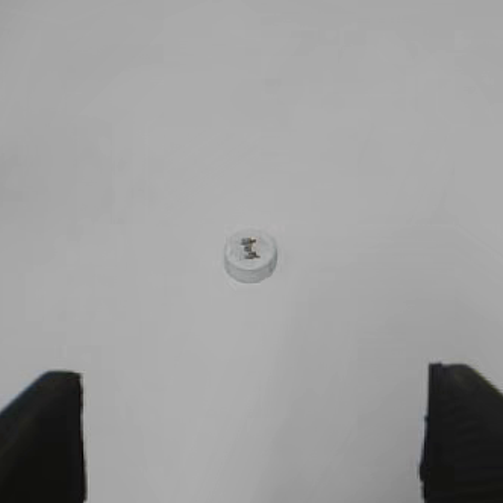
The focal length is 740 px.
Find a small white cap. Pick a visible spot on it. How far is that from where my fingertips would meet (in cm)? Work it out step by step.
Where the fingertips would meet: at (257, 425), depth ~ 12.1 cm
Small white cap: at (252, 250), depth ~ 41.6 cm
Forward = object depth - fingertip depth = 41.6 - 12.1 = 29.5 cm
Right of the fingertips ~ -0.6 cm
Down from the fingertips ~ -3.6 cm
Distance = sqrt(forward**2 + right**2 + down**2) = sqrt(29.5**2 + (-0.6)**2 + (-3.6)**2) = 29.7 cm
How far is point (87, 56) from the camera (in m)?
0.53
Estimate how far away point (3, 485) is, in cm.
8.6
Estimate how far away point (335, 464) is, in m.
0.36
